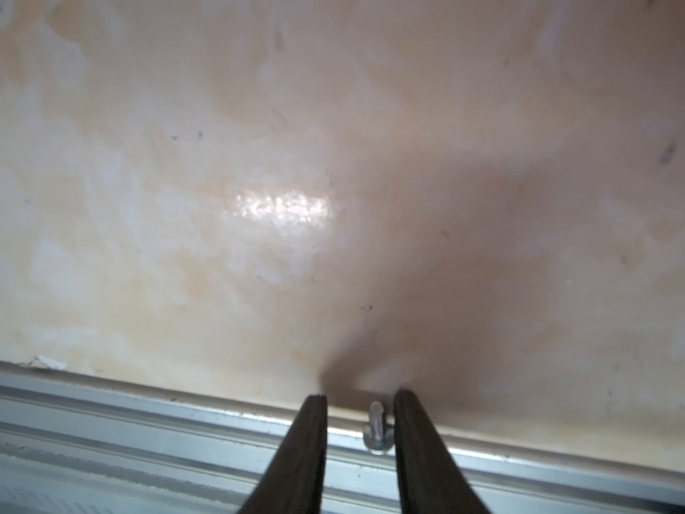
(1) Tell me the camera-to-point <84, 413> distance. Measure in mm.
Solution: about 132 mm
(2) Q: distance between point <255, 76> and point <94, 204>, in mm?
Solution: about 60 mm
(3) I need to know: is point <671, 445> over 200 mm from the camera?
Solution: no
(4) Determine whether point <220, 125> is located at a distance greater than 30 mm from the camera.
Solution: yes
